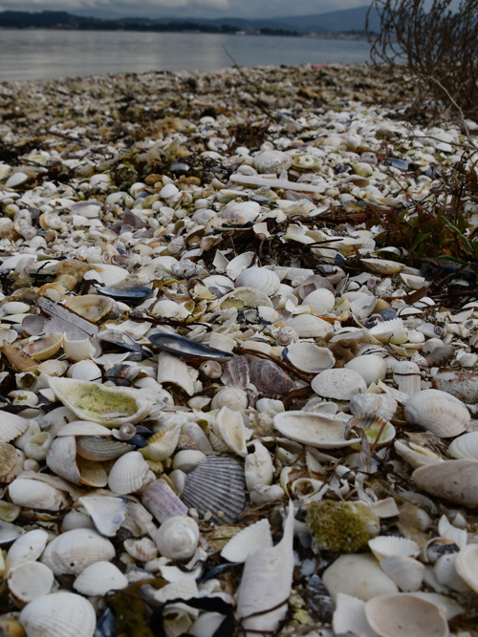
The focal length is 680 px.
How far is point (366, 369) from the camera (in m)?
0.437
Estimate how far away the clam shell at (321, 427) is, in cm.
38.4
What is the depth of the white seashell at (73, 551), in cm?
32.2
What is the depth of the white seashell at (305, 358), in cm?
45.2
